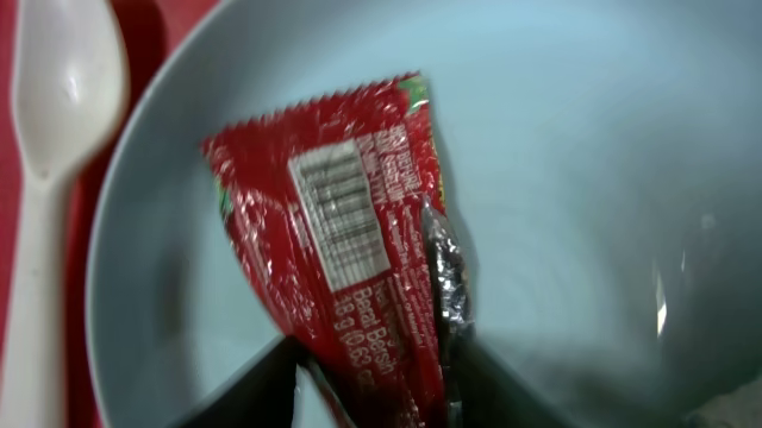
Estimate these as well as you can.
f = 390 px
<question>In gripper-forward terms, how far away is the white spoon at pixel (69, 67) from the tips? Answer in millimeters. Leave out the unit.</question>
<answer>34</answer>
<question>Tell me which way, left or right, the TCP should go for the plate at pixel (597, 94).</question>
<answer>right</answer>
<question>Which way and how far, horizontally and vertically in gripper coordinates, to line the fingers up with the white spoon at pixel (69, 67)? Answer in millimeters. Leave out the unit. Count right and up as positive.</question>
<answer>-80, 64</answer>
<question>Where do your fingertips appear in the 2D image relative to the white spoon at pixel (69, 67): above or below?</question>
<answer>below</answer>
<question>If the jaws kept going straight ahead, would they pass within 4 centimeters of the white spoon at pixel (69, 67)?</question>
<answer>no</answer>
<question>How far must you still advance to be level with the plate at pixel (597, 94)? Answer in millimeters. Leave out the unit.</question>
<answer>18</answer>
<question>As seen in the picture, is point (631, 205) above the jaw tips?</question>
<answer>yes</answer>
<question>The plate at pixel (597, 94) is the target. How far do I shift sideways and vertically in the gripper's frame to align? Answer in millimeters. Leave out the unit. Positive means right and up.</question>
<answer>50, 59</answer>
